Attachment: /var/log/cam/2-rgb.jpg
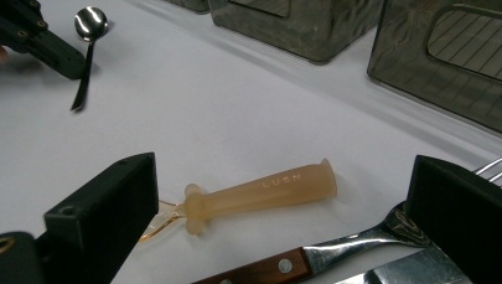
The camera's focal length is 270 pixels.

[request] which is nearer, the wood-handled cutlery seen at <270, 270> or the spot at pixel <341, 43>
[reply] The wood-handled cutlery seen at <270, 270>.
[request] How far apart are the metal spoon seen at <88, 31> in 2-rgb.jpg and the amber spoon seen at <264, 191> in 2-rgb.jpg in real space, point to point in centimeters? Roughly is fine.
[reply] 30 cm.
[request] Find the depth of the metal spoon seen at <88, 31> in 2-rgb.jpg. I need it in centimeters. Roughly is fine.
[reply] 31 cm.
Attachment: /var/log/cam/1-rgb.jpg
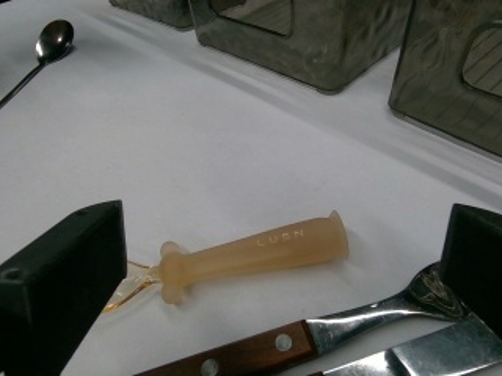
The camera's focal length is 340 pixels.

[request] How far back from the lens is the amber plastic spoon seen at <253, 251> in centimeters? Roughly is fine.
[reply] 14 cm.
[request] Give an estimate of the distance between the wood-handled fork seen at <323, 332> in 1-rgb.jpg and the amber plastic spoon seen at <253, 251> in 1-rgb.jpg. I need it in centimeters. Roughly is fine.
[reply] 4 cm.
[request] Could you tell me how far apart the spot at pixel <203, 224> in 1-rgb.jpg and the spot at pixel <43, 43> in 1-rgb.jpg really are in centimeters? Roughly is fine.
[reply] 27 cm.
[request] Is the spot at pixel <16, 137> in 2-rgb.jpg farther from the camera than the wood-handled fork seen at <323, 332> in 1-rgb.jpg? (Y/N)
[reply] Y.
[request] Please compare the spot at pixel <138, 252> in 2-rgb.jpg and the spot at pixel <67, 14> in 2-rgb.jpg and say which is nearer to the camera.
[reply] The spot at pixel <138, 252> in 2-rgb.jpg.
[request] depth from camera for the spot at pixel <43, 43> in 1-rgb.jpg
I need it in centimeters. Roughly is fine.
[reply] 31 cm.
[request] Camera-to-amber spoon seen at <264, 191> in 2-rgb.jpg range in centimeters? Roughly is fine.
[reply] 14 cm.
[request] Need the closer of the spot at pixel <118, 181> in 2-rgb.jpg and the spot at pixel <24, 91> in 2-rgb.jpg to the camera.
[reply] The spot at pixel <118, 181> in 2-rgb.jpg.
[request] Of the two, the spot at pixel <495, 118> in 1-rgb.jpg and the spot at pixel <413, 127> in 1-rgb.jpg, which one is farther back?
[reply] The spot at pixel <413, 127> in 1-rgb.jpg.
